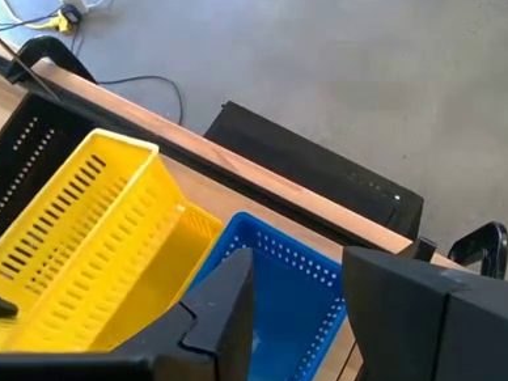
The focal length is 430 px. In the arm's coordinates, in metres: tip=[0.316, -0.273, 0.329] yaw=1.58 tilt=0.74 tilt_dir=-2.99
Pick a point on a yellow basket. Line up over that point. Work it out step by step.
Yellow basket: pixel (93, 261)
Going straight down, the gripper lands at: (315, 330)
Error right in the image ≈ -0.174 m
Error up in the image ≈ 0.051 m
Image right, in the arm's axes = (cos(yaw), sin(yaw)) = (cos(1.58), sin(1.58)) = (-0.009, 1.000)
Image up, in the arm's axes = (-sin(yaw), cos(yaw)) = (-1.000, -0.009)
Move = error right × image right + error up × image up = -0.174 × (-0.009, 1.000) + 0.051 × (-1.000, -0.009) = (-0.049, -0.174) m
Goal = tip + move = (0.316, -0.273) + (-0.049, -0.174) = (0.267, -0.447) m
Distance to move = √((-0.049)² + (-0.174)²) = 0.181 m
Lined up to begin with (within 0.02 m)? 0.181 ≥ 0.02, so no
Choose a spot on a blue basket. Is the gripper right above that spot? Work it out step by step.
Blue basket: pixel (300, 313)
Going straight down, the gripper lands at: (315, 330)
Error right in the image ≈ -0.013 m
Error up in the image ≈ 0.016 m
Image right, in the arm's axes = (cos(yaw), sin(yaw)) = (cos(1.58), sin(1.58)) = (-0.009, 1.000)
Image up, in the arm's axes = (-sin(yaw), cos(yaw)) = (-1.000, -0.009)
Move = error right × image right + error up × image up = -0.013 × (-0.009, 1.000) + 0.016 × (-1.000, -0.009) = (-0.016, -0.013) m
Goal = tip + move = (0.316, -0.273) + (-0.016, -0.013) = (0.300, -0.286) m
Distance to move = √((-0.016)² + (-0.013)²) = 0.021 m
Lined up (within 0.02 m)? 0.021 ≥ 0.02, so no
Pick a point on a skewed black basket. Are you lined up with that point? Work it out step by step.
Skewed black basket: pixel (41, 134)
Going straight down, the gripper lands at: (315, 330)
Error right in the image ≈ -0.272 m
Error up in the image ≈ 0.194 m
Image right, in the arm's axes = (cos(yaw), sin(yaw)) = (cos(1.58), sin(1.58)) = (-0.009, 1.000)
Image up, in the arm's axes = (-sin(yaw), cos(yaw)) = (-1.000, -0.009)
Move = error right × image right + error up × image up = -0.272 × (-0.009, 1.000) + 0.194 × (-1.000, -0.009) = (-0.192, -0.274) m
Goal = tip + move = (0.316, -0.273) + (-0.192, -0.274) = (0.124, -0.547) m
Distance to move = √((-0.192)² + (-0.274)²) = 0.335 m
Lined up (within 0.02 m)? 0.335 ≥ 0.02, so no
